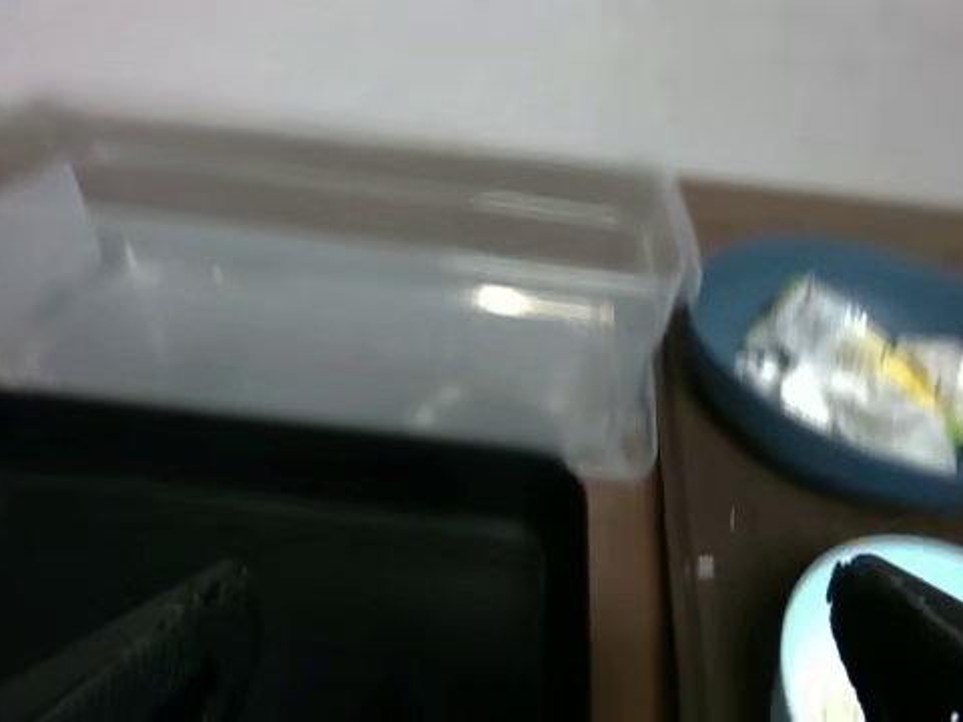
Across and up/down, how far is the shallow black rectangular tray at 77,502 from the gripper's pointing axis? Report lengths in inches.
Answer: Move the gripper 7.3 in left and 3.6 in down.
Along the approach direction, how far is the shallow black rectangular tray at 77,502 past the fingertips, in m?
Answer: 0.136 m along the approach axis.
